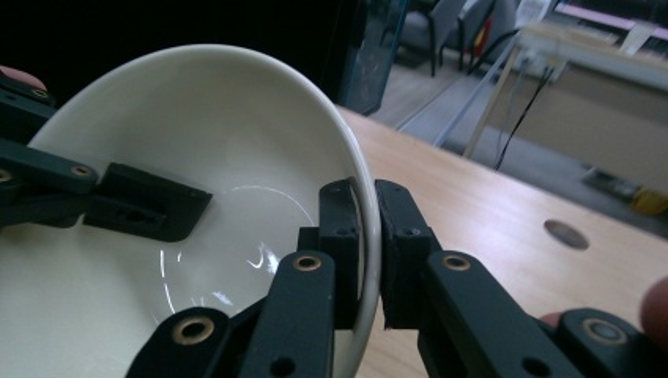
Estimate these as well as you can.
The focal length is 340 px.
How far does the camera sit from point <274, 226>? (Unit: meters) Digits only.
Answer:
0.153
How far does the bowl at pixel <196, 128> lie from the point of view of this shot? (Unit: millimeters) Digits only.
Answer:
132
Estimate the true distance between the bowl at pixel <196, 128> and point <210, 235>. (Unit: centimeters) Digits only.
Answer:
4.8
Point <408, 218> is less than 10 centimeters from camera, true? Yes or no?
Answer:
Yes.
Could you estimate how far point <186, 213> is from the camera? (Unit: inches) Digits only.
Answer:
5.1
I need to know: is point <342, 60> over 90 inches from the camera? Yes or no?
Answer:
No.
